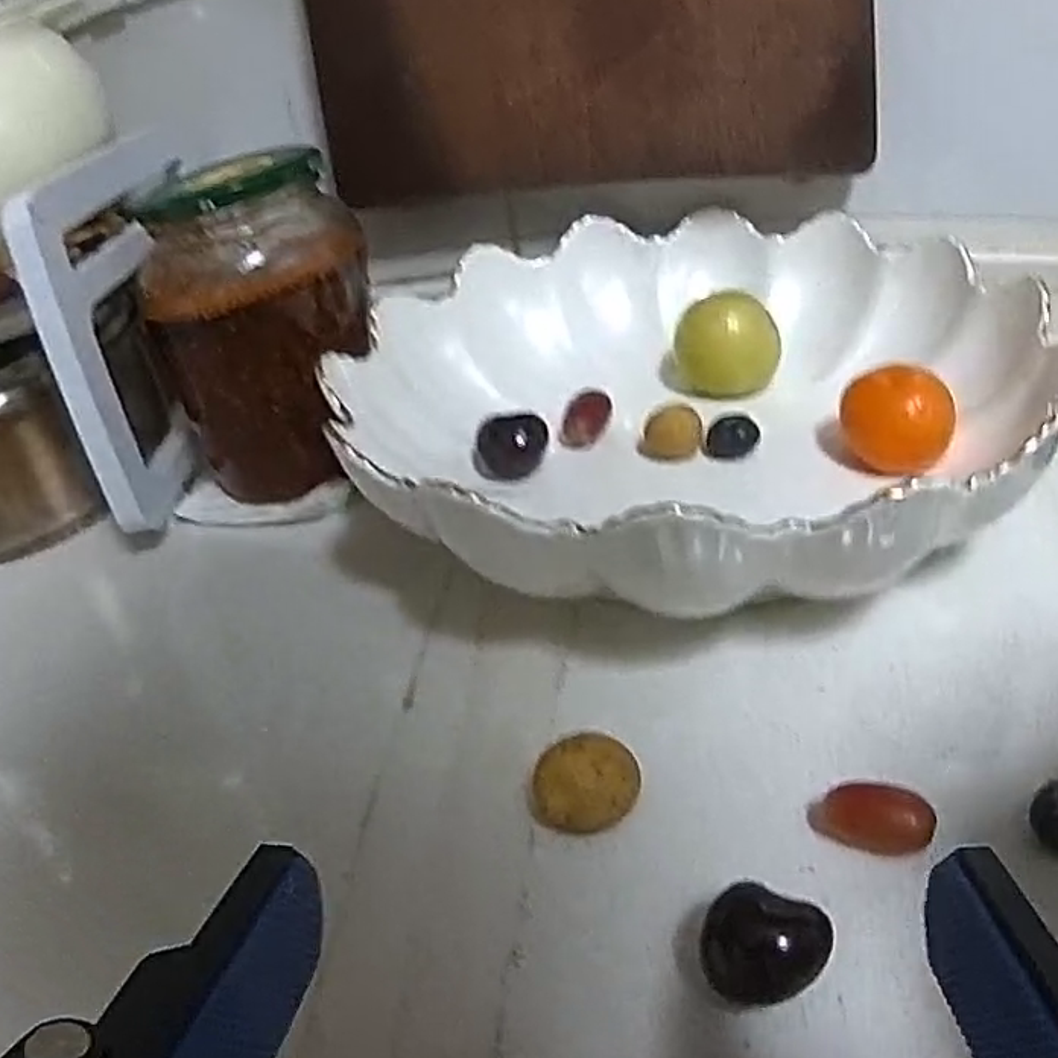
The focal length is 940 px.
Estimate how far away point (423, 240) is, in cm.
47.3
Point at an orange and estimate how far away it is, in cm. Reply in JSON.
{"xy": [896, 417], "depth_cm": 32.9}
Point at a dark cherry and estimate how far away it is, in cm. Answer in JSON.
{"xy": [763, 941], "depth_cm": 18.9}
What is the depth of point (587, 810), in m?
0.23
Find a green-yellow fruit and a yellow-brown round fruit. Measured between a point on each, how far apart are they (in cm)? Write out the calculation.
Green-yellow fruit: at (725, 345), depth ~ 39.0 cm
Yellow-brown round fruit: at (584, 782), depth ~ 23.2 cm
Difference across the image ~ 16.6 cm
Depth difference = 39.0 - 23.2 = 15.8 cm
Straight-line distance = sqrt(difference across the image**2 + depth difference**2) = sqrt(16.6**2 + 15.8**2) = 22.9 cm
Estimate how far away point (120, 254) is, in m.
0.35
